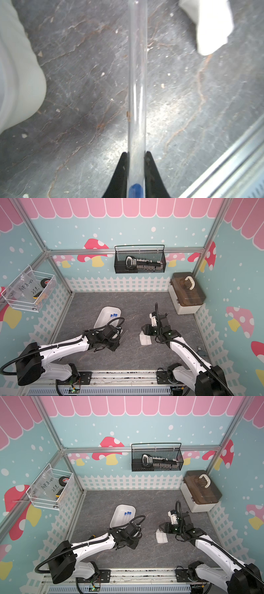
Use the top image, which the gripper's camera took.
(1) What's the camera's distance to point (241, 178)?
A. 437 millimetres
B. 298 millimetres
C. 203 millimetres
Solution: C. 203 millimetres
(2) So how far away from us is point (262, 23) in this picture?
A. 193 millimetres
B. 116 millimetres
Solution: A. 193 millimetres
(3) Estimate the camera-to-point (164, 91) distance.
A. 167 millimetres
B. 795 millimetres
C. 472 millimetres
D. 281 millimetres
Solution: A. 167 millimetres
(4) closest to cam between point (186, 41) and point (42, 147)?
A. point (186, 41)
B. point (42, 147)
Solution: B. point (42, 147)
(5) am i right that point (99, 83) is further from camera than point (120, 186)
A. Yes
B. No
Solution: A. Yes
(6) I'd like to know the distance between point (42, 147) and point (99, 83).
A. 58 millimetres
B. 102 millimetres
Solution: B. 102 millimetres
